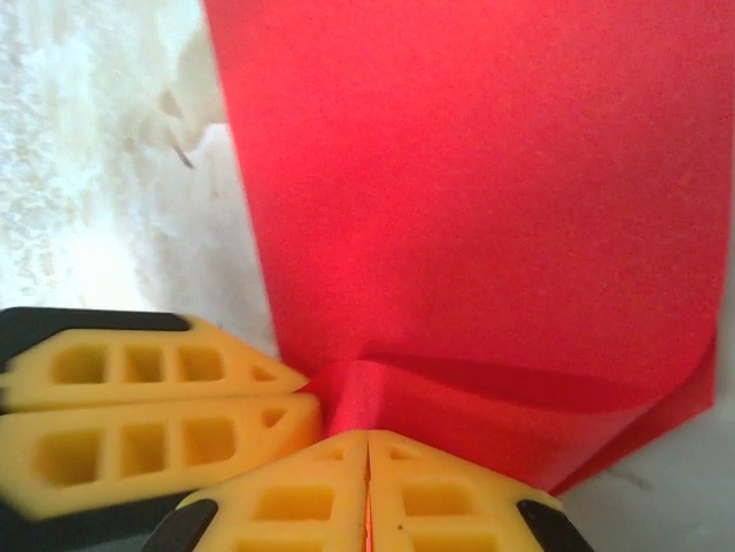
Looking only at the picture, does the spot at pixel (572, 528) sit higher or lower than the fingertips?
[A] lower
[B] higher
[A] lower
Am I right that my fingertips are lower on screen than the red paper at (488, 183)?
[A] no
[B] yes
[B] yes
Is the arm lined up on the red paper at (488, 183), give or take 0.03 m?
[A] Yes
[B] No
[B] No
